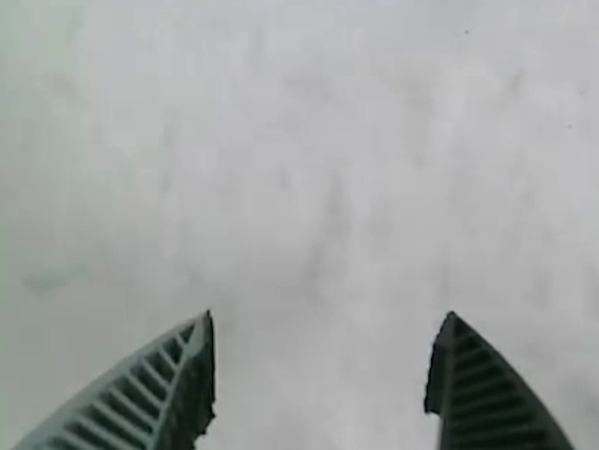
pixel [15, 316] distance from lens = 16.0cm
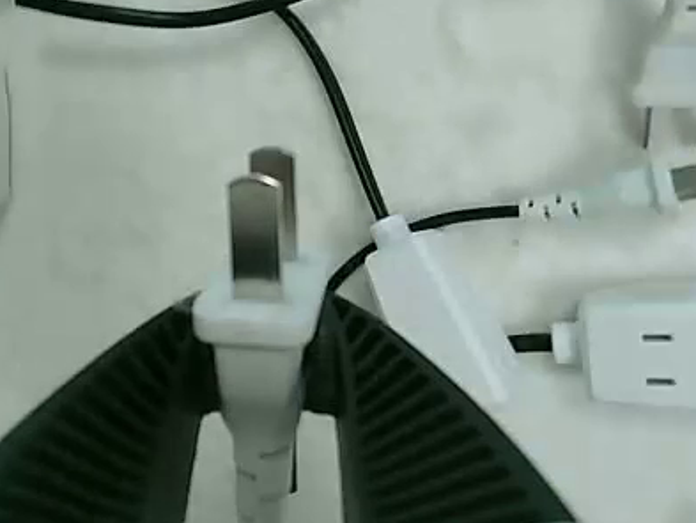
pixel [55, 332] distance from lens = 28.3cm
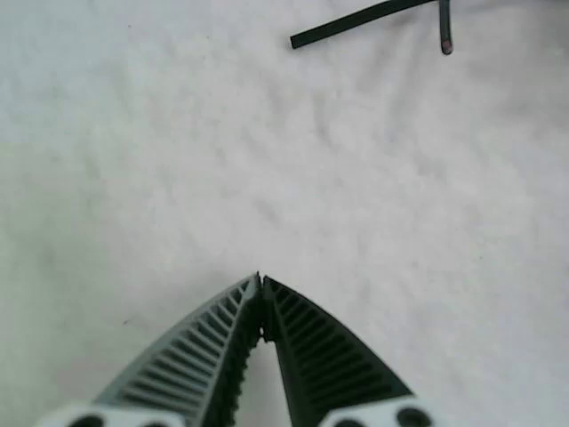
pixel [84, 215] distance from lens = 14.0cm
